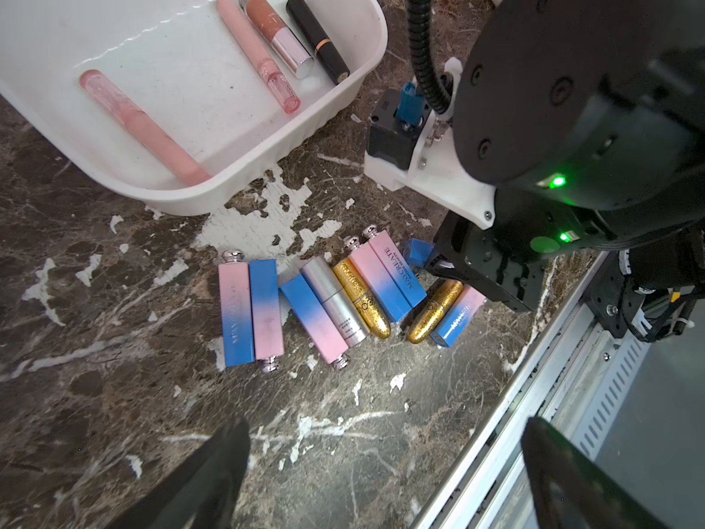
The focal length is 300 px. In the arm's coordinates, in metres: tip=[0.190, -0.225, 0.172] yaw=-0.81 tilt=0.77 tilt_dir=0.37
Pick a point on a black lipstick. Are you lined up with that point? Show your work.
Black lipstick: pixel (315, 41)
Spot straight below the gripper: (316, 374)
Offset right in the image ~ -0.019 m
Offset up in the image ~ 0.280 m
Image right, in the arm's axes = (cos(yaw), sin(yaw)) = (cos(-0.81), sin(-0.81)) = (0.689, -0.724)
Image up, in the arm's axes = (-sin(yaw), cos(yaw)) = (0.724, 0.689)
Move = offset right * image right + offset up * image up = -0.019 * (0.689, -0.724) + 0.280 * (0.724, 0.689) = (0.190, 0.207) m
New position = tip + move = (0.190, -0.225) + (0.190, 0.207) = (0.380, -0.018) m
Distance to move = sqrt(0.190**2 + 0.207**2) = 0.281 m
Lined up (within 0.02 m)? 0.281 >= 0.02, so no
